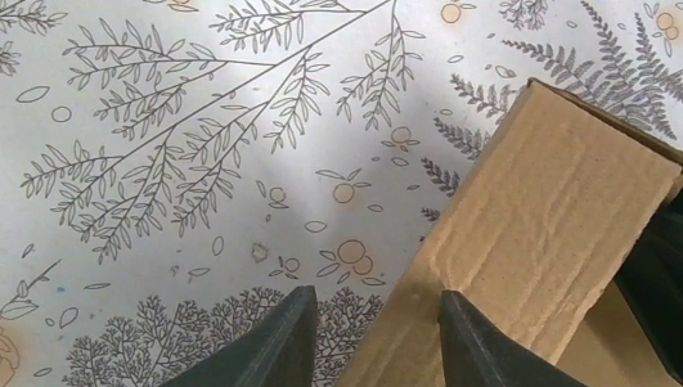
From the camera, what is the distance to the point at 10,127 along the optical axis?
209mm

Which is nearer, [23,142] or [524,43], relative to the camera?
[23,142]

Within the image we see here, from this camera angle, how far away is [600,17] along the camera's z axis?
24.5 centimetres

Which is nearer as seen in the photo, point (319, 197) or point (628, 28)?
point (319, 197)

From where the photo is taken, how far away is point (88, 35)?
0.698ft

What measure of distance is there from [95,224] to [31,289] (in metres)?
0.033

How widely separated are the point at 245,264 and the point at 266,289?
0.013 meters

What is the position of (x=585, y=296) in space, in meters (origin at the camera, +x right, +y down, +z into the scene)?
(0.065, 0.027, 0.141)

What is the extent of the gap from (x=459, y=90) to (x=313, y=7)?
2.71 inches

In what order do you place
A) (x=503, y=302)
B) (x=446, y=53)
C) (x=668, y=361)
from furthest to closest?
(x=446, y=53) → (x=668, y=361) → (x=503, y=302)

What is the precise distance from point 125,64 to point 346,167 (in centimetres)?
9.1

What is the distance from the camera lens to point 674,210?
6.75 inches

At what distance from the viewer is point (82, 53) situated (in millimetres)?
213

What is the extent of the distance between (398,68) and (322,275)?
0.091 meters

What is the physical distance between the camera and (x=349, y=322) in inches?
8.92

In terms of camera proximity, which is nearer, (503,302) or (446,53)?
(503,302)

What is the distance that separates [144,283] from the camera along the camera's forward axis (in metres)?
0.215

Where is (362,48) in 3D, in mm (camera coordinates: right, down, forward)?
(9, -58, 228)

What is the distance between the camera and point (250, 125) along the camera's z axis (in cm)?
22.1

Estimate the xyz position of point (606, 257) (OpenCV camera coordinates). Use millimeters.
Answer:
(71, 17, 142)

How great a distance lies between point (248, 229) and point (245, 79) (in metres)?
0.058

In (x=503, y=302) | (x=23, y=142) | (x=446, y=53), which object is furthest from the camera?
(x=446, y=53)

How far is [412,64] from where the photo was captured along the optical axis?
0.232 meters
